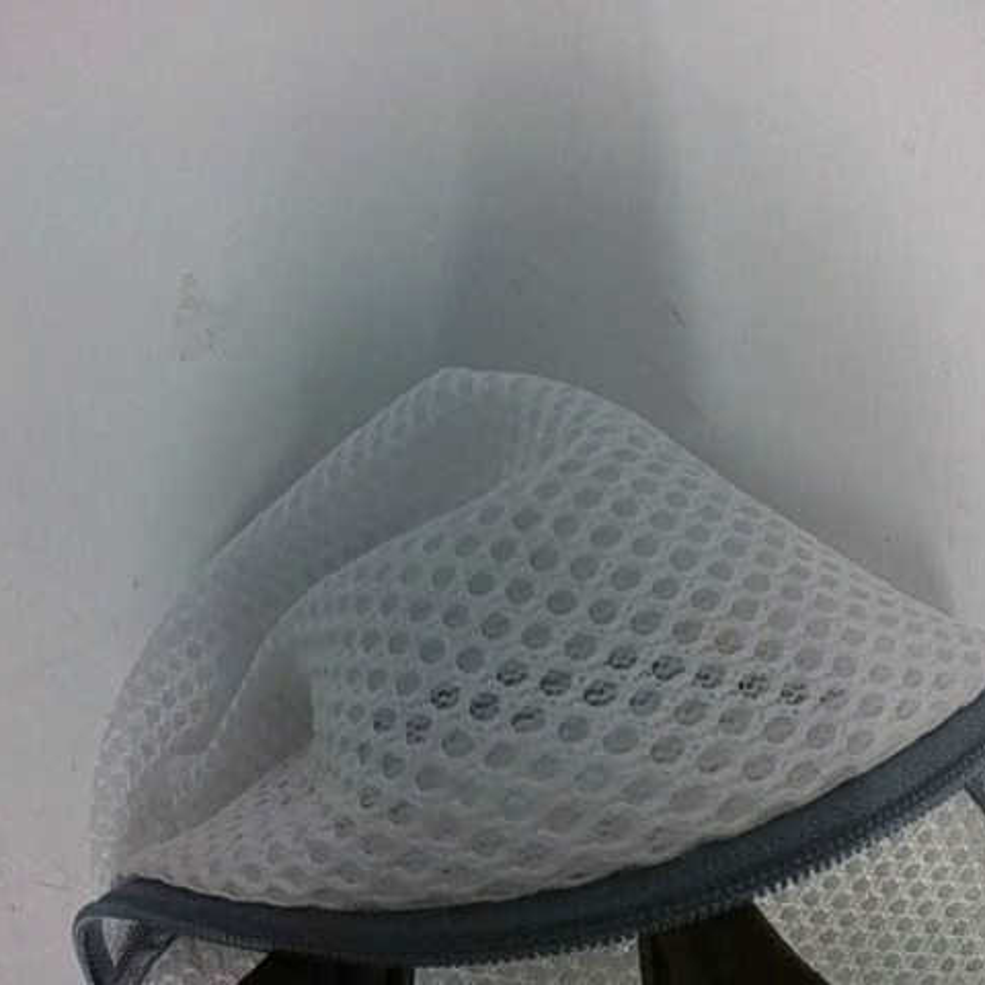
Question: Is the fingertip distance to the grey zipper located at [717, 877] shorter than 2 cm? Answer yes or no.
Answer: no

